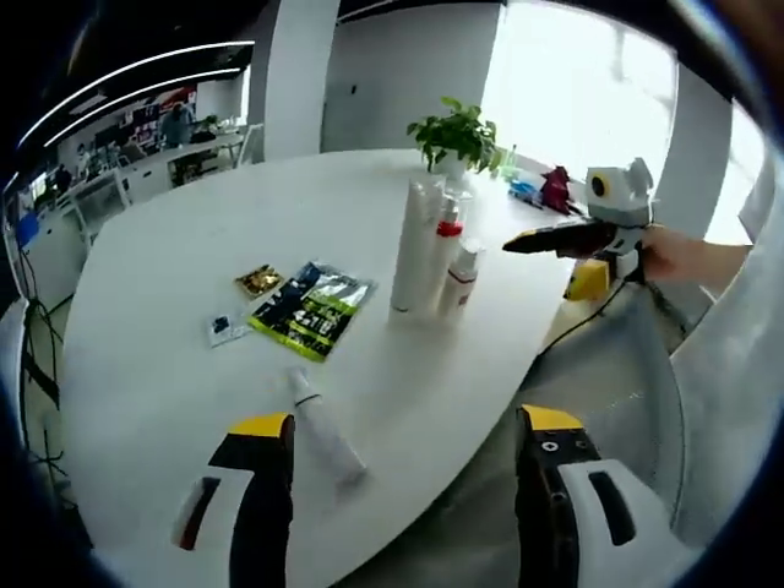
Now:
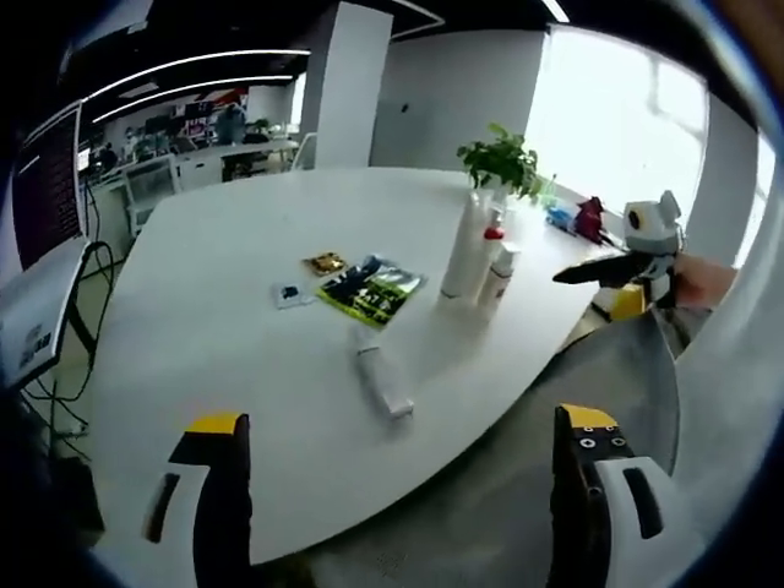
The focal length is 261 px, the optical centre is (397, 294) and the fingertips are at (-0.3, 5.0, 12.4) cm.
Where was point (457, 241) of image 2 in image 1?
[404, 245]
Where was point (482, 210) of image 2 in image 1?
[433, 201]
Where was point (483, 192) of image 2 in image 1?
[434, 178]
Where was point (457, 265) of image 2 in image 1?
[407, 272]
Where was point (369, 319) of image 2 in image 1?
[308, 349]
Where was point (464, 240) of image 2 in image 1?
[414, 242]
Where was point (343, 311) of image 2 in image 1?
[280, 343]
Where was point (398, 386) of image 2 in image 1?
[346, 440]
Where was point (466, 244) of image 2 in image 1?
[416, 246]
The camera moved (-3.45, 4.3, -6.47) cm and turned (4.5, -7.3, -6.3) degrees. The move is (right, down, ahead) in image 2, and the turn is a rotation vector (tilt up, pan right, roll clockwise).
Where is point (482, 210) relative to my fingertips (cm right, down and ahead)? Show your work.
In image 1: (433, 201)
Lens distortion: too large to triangulate
Depth: about 30.2 cm
Right of the camera: about 10.5 cm
Down from the camera: about -10.5 cm
Offset = (right, down, depth) - fingertips = (10.5, -10.5, 30.2) - (-0.3, 5.0, 12.4) = (10.8, -15.5, 17.8) cm
Between the fingers? no
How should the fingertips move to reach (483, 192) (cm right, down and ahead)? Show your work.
In image 1: (434, 178)
Lens distortion: too large to triangulate
Depth: about 29.0 cm
Right of the camera: about 10.5 cm
Down from the camera: about -12.4 cm
Offset = (right, down, depth) - fingertips = (10.5, -12.4, 29.0) - (-0.3, 5.0, 12.4) = (10.8, -17.4, 16.6) cm
Between the fingers? no
